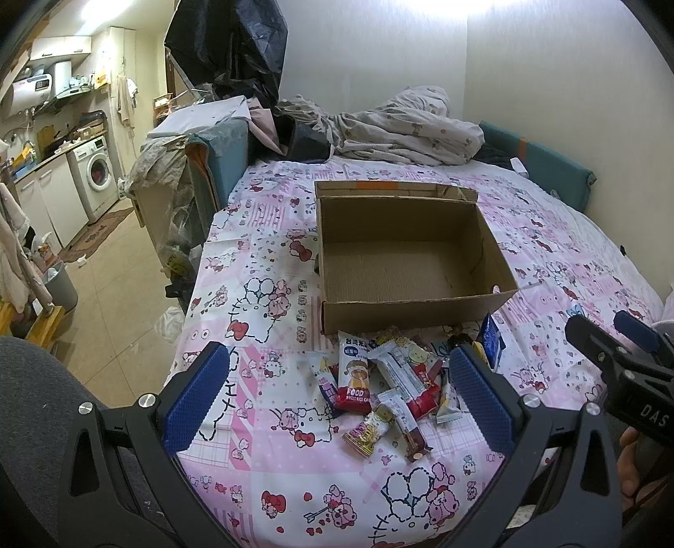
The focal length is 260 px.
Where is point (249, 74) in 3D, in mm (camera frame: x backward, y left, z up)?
(-883, 409, 890)

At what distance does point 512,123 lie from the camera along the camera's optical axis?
1.13m

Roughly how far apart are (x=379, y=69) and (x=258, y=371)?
6.048 ft

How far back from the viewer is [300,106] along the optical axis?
42.12 inches

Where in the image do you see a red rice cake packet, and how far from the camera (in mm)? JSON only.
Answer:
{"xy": [353, 380], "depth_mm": 274}

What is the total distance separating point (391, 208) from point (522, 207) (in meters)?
0.68

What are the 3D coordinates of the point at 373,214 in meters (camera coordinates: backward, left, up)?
(-0.418, -0.056, 0.092)

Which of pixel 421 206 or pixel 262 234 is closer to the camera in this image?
pixel 421 206

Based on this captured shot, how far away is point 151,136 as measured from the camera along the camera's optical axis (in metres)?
0.69

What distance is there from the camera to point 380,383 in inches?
11.54

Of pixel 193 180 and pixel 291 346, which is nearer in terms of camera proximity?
pixel 291 346

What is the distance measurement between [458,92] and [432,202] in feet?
5.88

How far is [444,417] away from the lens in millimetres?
246

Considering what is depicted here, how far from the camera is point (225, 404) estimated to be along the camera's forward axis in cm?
25.9

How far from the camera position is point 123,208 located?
6.142 feet

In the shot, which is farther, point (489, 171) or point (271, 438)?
point (489, 171)

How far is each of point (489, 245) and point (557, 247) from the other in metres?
0.41

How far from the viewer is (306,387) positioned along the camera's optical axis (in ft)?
0.96
